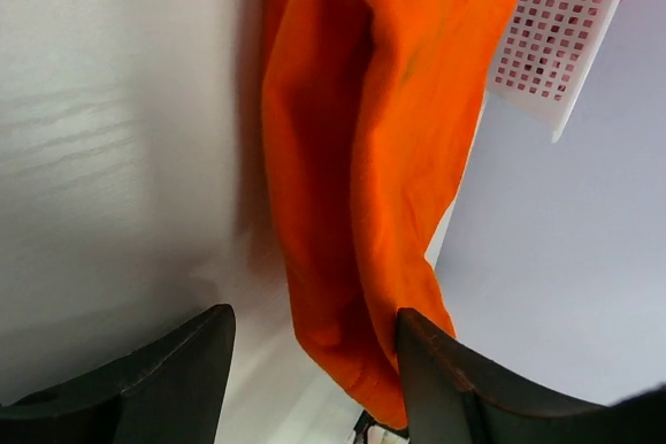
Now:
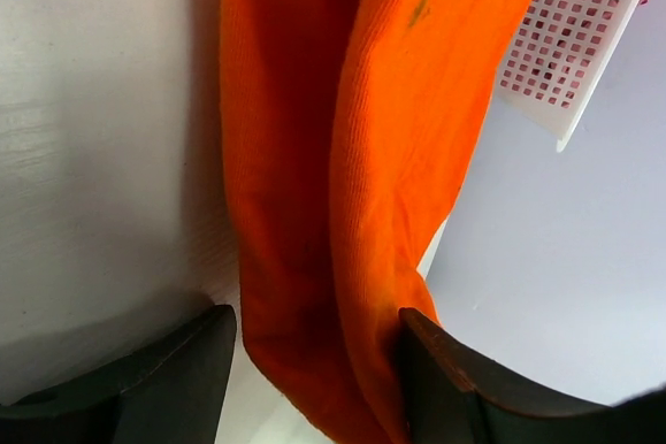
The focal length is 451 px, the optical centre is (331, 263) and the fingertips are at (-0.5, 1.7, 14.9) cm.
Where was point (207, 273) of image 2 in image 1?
[253, 272]
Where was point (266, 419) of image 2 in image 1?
[289, 408]
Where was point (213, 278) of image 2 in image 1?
[258, 277]
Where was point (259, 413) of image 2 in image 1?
[283, 403]
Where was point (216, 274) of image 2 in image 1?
[260, 273]
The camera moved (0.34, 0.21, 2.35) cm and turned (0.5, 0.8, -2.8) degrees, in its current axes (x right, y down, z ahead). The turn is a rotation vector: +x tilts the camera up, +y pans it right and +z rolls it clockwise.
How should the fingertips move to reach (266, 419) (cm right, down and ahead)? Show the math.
Match in image 1: (289, 408)
Lens distortion: small, but the shift is too small to rely on once the turn is undone
Depth by eye ≈ 24.7 cm
Right of the camera = (x − centre x) × depth ÷ focal length = (266 − 331) × 24.7 ÷ 451 = -3.6 cm
Down from the camera = (y − centre y) × depth ÷ focal length = (419 − 263) × 24.7 ÷ 451 = 8.5 cm
Offset = (right, down, depth) − fingertips = (-3.6, 8.5, 24.7) − (-0.5, 1.7, 14.9) = (-3.1, 6.8, 9.8) cm
Would the fingertips close on that exact spot? no
